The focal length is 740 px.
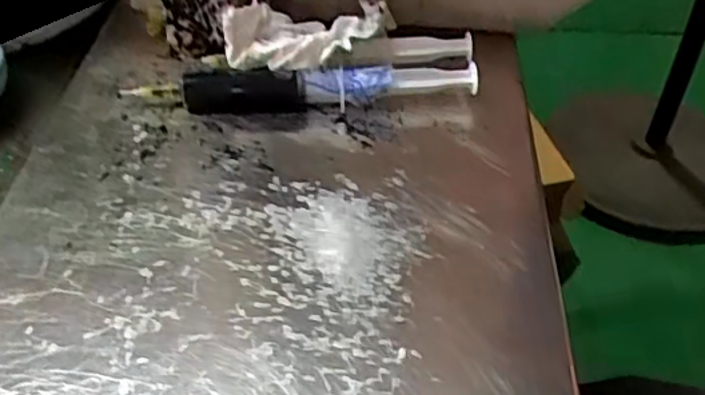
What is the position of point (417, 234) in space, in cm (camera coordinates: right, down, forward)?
(2.7, 1.5, 31.2)

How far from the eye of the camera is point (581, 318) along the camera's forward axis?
1.230 m

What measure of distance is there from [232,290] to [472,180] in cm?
11.9

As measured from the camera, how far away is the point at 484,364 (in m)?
0.267

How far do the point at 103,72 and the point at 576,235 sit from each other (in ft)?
3.636

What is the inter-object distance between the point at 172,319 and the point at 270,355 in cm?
4.1

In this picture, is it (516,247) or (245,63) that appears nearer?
(516,247)

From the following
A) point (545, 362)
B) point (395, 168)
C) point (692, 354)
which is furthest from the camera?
point (692, 354)

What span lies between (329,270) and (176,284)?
0.196 ft

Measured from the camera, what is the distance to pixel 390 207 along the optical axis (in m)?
0.324

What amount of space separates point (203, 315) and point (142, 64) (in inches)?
6.93

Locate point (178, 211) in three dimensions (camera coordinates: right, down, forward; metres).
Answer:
(-0.075, 0.006, 0.321)

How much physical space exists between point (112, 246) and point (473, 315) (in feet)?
0.486

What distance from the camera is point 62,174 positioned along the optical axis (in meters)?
0.336

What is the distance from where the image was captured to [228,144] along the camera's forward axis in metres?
0.353

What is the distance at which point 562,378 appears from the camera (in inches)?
10.46

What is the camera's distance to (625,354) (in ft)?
4.096

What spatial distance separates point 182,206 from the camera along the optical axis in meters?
0.323

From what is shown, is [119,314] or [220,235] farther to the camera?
[220,235]

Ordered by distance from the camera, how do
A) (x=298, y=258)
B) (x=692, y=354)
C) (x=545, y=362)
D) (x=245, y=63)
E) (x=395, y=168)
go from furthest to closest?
(x=692, y=354) > (x=245, y=63) > (x=395, y=168) > (x=298, y=258) > (x=545, y=362)

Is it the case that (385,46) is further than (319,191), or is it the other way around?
(385,46)

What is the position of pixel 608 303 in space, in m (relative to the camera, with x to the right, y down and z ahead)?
(0.430, 0.179, 1.248)

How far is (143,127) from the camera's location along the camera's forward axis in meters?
0.364
